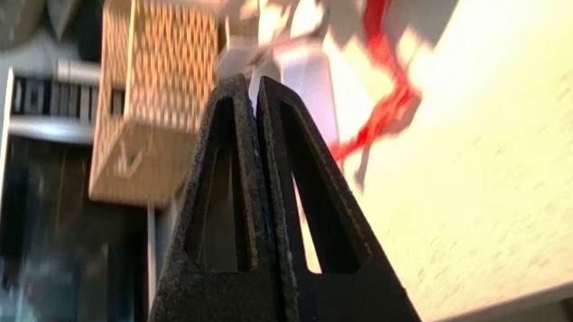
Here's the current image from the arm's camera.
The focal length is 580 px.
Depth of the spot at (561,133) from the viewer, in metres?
0.357 metres.
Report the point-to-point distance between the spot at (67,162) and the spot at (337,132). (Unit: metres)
0.653 metres.
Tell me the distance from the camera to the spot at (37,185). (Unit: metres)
0.994 metres.
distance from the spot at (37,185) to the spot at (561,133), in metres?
0.879 metres.
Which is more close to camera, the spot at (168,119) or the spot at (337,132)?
The spot at (337,132).
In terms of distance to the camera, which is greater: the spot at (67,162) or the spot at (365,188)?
The spot at (67,162).
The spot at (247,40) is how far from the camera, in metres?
0.764 metres.
